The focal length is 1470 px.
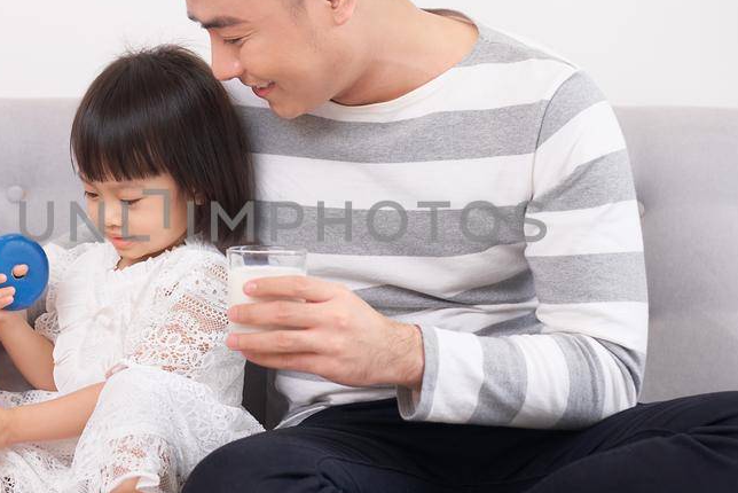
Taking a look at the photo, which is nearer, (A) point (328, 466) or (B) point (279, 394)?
(A) point (328, 466)

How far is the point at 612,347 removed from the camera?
5.60ft

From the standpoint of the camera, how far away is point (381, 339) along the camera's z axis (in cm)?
154

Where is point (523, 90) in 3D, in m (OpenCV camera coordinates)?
(0.19, -0.19, 1.81)

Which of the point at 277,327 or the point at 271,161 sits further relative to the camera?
the point at 271,161

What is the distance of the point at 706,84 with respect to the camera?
236 centimetres

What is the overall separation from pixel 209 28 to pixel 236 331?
40cm

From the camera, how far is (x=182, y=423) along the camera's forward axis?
1.73 m

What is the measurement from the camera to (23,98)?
218 centimetres

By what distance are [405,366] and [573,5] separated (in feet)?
3.16

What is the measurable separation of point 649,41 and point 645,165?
35cm

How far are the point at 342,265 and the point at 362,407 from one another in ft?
0.61

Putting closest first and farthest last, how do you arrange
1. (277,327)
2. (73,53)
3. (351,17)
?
(277,327) → (351,17) → (73,53)

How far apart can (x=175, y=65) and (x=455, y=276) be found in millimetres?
456

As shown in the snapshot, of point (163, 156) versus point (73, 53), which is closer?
point (163, 156)

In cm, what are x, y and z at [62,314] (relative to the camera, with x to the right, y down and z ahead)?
(-41, 9, 195)

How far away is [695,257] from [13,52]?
109cm

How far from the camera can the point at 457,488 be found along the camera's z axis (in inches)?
68.3

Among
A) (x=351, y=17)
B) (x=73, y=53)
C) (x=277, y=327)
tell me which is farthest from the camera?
(x=73, y=53)

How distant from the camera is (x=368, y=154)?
1.86 m

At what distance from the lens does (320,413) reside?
5.99 feet

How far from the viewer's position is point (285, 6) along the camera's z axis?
5.70 ft

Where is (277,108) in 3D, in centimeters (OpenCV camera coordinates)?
(-11, -17, 182)
